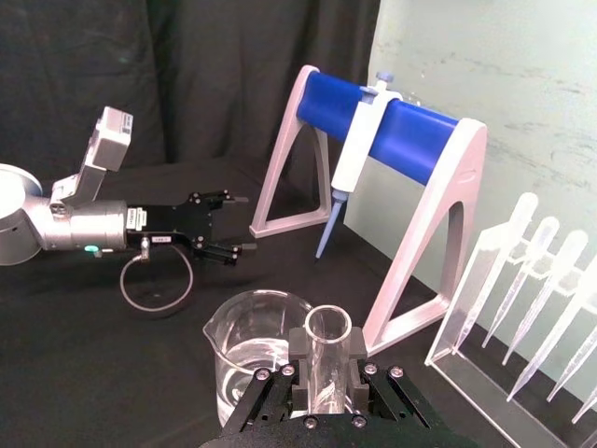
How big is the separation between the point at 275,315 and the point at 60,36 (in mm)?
635

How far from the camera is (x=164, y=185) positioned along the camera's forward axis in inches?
29.82

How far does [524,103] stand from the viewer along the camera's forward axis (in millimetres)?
648

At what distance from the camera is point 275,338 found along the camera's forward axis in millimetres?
354

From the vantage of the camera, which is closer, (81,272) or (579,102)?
(81,272)

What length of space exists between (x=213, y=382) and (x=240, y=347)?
0.271 ft

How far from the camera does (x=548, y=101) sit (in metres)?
0.616

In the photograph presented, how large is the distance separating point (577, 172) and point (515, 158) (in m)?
0.104

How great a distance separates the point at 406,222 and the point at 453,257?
1.592 ft

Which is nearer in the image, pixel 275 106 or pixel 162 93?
pixel 162 93

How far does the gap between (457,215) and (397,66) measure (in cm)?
57.5

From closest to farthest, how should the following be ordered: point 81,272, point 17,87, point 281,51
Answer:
point 81,272, point 17,87, point 281,51

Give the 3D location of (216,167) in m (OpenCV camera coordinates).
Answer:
(-0.189, -0.134, 0.856)

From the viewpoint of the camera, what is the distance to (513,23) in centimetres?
63.4

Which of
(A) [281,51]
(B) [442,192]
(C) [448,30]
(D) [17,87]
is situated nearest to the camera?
(B) [442,192]

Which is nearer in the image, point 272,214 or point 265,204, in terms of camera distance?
point 265,204

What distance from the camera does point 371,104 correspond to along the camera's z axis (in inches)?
15.70

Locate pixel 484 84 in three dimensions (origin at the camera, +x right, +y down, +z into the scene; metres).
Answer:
(0.357, -0.269, 0.697)

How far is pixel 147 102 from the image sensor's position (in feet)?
2.470

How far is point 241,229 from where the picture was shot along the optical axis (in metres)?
0.649

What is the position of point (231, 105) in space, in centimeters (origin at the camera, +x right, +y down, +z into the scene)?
(-15.4, -28.0, 85.4)

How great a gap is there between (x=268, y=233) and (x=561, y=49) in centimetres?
56.4

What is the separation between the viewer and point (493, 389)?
41.1cm
